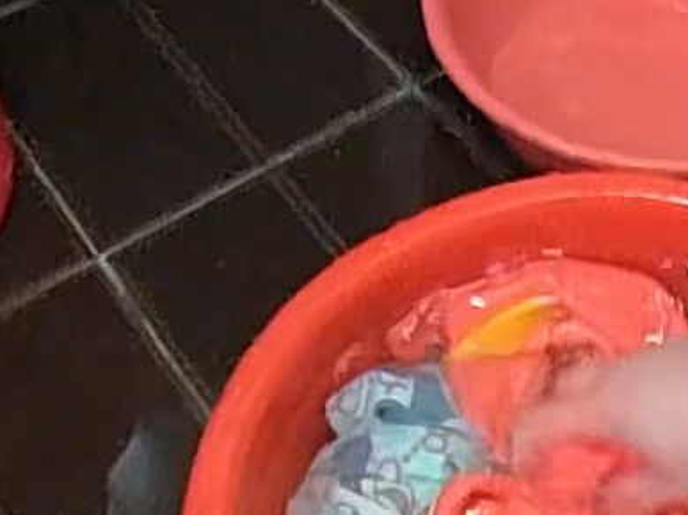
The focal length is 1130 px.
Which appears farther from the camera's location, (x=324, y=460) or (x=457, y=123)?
(x=457, y=123)

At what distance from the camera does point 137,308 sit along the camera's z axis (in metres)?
0.911

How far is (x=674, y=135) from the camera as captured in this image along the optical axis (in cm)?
103.5

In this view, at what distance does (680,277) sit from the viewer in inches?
22.03

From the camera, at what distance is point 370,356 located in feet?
1.821

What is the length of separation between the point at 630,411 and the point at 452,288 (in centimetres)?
11.7

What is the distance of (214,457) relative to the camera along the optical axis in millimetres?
486

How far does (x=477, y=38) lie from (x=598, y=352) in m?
0.502

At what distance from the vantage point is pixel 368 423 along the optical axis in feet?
1.751

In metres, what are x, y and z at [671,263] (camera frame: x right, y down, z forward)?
(0.165, 0.004, 0.561)

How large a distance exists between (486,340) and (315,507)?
114 millimetres

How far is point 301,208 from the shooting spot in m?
0.976

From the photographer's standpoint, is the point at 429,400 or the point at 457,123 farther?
the point at 457,123

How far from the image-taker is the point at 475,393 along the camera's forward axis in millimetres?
547

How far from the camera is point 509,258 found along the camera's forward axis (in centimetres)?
56.5

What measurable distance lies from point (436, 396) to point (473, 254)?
0.072m

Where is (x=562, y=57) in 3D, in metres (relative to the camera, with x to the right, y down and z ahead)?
(0.201, -0.184, 1.022)

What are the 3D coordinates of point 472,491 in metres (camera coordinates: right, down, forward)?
(0.058, 0.105, 0.517)

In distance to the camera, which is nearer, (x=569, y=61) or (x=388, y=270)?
(x=388, y=270)

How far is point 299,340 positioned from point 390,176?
0.469 meters

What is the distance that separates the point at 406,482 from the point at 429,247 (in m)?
0.115
